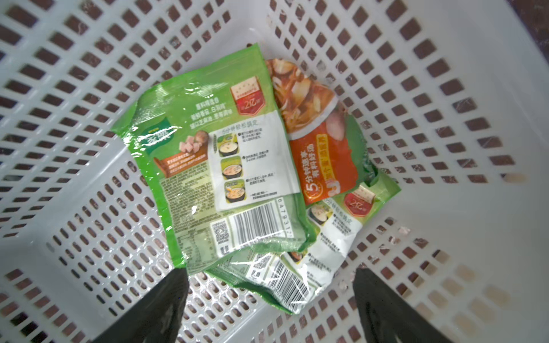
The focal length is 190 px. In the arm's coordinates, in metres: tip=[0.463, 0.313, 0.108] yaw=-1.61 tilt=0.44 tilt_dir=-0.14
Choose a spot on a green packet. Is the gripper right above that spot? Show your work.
Green packet: pixel (201, 131)
Where the gripper would land: (267, 241)
Offset right in the picture ≈ -0.055 m
Offset up in the picture ≈ 0.077 m
Picture right, in the arm's axes = (cos(yaw), sin(yaw)) = (cos(-1.61), sin(-1.61)) = (-0.039, -0.999)
Picture up, in the arm's axes = (-sin(yaw), cos(yaw)) = (0.999, -0.039)
Move = offset right × picture right + offset up × picture up = -0.055 × (-0.039, -0.999) + 0.077 × (0.999, -0.039) = (0.079, 0.052) m
Goal = tip + move = (0.463, 0.313) + (0.079, 0.052) = (0.542, 0.365) m
Distance to move = √(0.079² + 0.052²) = 0.095 m
Lined up (within 0.02 m)? 0.095 ≥ 0.02, so no
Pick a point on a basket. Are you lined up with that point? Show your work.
Basket: pixel (435, 69)
Where the gripper would land: (267, 241)
Offset right in the picture ≈ 0.076 m
Offset up in the picture ≈ 0.095 m
Picture right, in the arm's axes = (cos(yaw), sin(yaw)) = (cos(-1.61), sin(-1.61)) = (-0.039, -0.999)
Picture up, in the arm's axes = (-sin(yaw), cos(yaw)) = (0.999, -0.039)
Move = offset right × picture right + offset up × picture up = 0.076 × (-0.039, -0.999) + 0.095 × (0.999, -0.039) = (0.092, -0.080) m
Goal = tip + move = (0.463, 0.313) + (0.092, -0.080) = (0.555, 0.233) m
Distance to move = √(0.092² + (-0.080)²) = 0.122 m
Lined up (within 0.02 m)? 0.122 ≥ 0.02, so no
